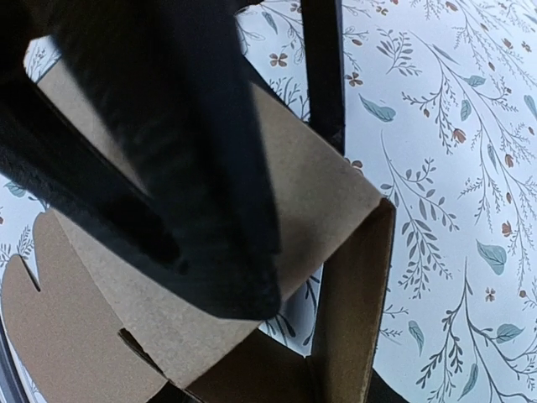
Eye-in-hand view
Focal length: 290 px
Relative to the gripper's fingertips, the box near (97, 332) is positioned 0.104 metres left, 0.042 metres down and 0.030 metres forward.
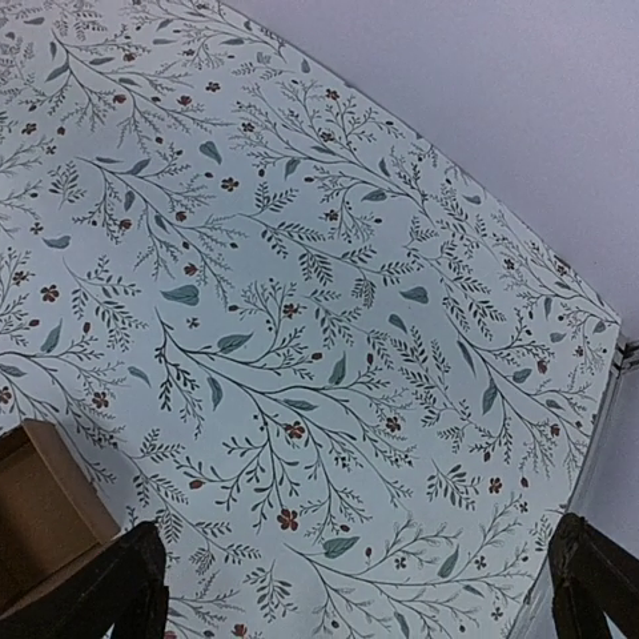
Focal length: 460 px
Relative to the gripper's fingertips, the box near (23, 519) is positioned 0.258 metres left, 0.169 metres down and 0.115 metres forward.
